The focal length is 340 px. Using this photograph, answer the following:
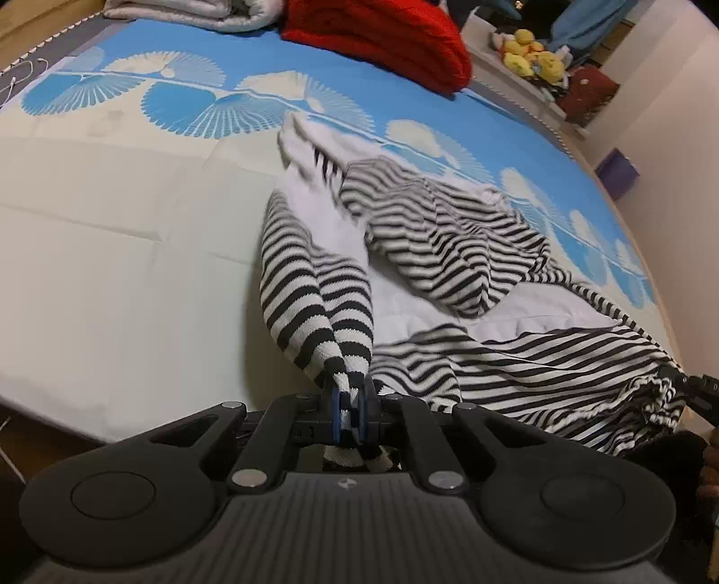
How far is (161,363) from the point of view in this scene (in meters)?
0.25

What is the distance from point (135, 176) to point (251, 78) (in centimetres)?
35.3

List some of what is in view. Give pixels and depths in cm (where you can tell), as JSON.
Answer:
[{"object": "white-and-blue patterned bedspread", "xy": [112, 251], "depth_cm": 28.0}, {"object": "black-and-white striped knit garment", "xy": [449, 265]}]

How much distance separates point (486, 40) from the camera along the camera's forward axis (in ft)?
5.11

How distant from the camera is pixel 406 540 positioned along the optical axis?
1.72 inches

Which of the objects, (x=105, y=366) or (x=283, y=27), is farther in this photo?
(x=283, y=27)

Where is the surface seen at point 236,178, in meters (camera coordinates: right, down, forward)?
(-0.146, -0.156, 0.389)

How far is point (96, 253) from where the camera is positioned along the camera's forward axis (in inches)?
10.71

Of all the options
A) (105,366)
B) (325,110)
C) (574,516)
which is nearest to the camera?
(574,516)

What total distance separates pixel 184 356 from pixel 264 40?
841mm

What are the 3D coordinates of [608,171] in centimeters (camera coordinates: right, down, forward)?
(131.9, -65.6, 123.5)

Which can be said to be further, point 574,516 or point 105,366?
point 105,366

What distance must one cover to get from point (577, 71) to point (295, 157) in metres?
1.90

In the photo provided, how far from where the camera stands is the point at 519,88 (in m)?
1.23

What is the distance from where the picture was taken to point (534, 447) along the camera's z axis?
6.5 centimetres

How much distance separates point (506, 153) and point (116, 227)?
0.95 m

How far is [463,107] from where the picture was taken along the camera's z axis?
0.90m

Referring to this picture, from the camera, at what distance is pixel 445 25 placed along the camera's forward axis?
68.6 centimetres
